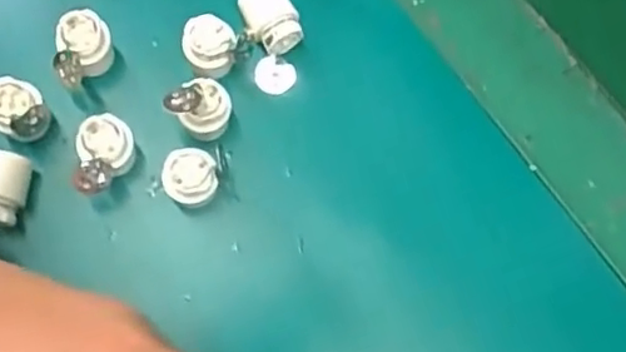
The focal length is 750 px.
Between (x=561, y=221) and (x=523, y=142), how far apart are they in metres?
0.036

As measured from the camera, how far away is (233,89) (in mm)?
316

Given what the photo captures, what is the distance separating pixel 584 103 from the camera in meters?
0.329

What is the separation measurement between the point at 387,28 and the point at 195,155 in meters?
0.106

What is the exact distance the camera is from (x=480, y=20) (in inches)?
13.21

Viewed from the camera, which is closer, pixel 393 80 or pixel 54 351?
pixel 54 351

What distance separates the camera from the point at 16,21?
1.040 ft

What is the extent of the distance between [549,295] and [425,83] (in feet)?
0.333

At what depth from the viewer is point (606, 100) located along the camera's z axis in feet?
1.089

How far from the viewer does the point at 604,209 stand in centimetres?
31.7

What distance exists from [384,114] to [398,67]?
2.2cm

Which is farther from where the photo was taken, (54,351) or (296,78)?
(296,78)

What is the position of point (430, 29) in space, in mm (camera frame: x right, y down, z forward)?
(52, -65, 332)

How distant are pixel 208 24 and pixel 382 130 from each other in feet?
0.284

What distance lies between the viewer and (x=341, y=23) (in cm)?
32.7

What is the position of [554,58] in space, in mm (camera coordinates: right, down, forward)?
(107, -53, 334)

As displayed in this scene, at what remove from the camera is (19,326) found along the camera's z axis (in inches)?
9.00

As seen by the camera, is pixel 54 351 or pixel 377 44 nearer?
pixel 54 351

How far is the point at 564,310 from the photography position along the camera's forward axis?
1.022ft

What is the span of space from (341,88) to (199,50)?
65 mm

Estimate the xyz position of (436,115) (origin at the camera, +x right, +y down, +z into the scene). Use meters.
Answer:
(0.053, -0.026, 0.322)
